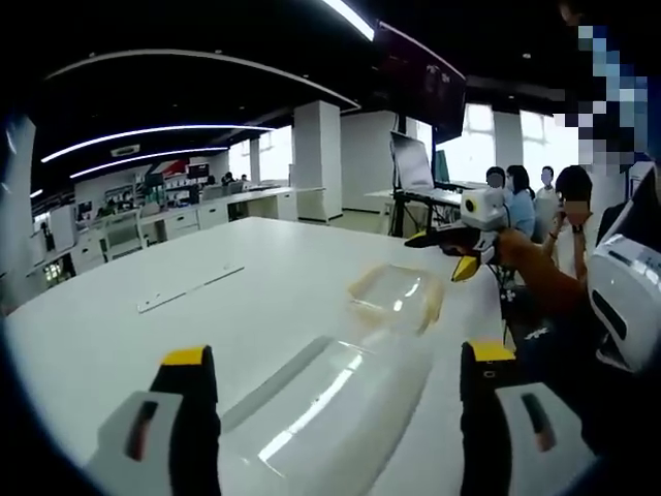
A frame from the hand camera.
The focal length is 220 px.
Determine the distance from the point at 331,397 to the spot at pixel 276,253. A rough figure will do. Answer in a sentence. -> The spot at pixel 276,253 lies at a distance from the point at 331,397 of about 0.5 m.
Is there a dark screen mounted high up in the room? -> Yes, there is.
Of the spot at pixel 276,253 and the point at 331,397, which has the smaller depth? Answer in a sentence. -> The spot at pixel 276,253 and the point at 331,397 differ in depth, and the closer of them is the point at 331,397.
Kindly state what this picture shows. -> The picture shows a gripper's view of a white table bearing clear, shiny objects, with another gripper at the right and people seated in a spacious room behind.
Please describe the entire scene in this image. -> A wide-angle view from a gripper shows a white table in a large office-like room, with a transparent, glossy object lying between the black and yellow jaws and a second, smaller clear object with orange-brown edges beyond it. A thin strip lies on the left of the table, and another gripper reaches in from the right. In the background there are several people, desks, bright windows and a dark ceiling with linear lights.
